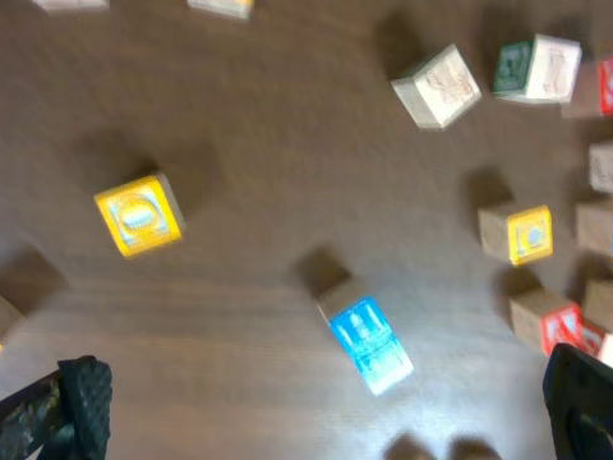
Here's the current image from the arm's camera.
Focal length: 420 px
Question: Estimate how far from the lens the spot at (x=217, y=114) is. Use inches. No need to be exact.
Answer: 9 inches.

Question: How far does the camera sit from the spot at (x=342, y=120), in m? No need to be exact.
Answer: 0.24 meters.

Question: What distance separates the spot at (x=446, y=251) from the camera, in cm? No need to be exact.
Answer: 28 centimeters.

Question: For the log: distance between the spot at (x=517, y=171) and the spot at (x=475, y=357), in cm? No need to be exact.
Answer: 14 centimeters.

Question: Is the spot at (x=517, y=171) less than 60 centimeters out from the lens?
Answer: Yes.

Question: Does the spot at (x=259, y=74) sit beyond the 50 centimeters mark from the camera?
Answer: No.

